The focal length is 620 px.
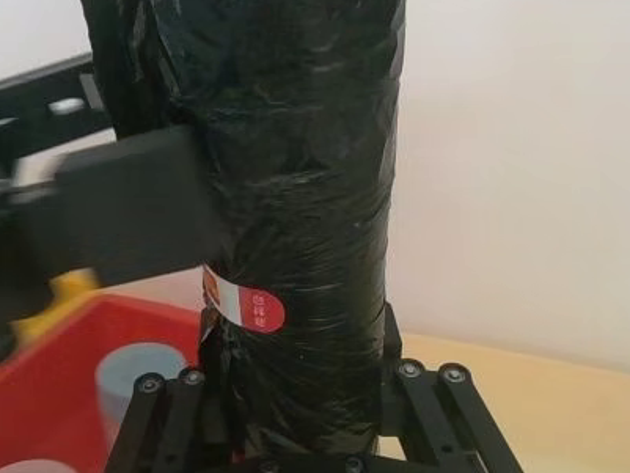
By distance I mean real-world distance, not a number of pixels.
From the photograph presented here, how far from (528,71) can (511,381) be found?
0.18 m

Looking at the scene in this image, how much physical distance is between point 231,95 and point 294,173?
17 mm

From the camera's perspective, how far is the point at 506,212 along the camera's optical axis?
0.37 meters

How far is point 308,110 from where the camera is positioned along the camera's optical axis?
0.10 m

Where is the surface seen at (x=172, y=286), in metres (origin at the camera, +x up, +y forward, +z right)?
(-0.039, 0.476, -0.111)

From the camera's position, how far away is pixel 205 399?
0.14 metres

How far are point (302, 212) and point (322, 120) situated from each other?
0.02m

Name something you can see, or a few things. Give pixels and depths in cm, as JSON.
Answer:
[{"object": "roll", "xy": [296, 99], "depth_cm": 9.7}]

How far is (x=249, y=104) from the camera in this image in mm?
98

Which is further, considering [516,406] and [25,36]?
[25,36]

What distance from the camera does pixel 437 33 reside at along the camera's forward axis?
13.48 inches

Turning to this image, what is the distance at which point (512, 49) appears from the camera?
0.33m

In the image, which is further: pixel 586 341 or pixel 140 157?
pixel 586 341

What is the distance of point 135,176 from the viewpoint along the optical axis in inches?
2.97

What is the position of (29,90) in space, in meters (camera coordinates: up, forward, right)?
(0.033, 0.133, -0.064)

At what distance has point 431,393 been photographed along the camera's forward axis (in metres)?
0.15

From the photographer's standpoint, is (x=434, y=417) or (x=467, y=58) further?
(x=467, y=58)

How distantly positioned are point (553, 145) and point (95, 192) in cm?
31.8
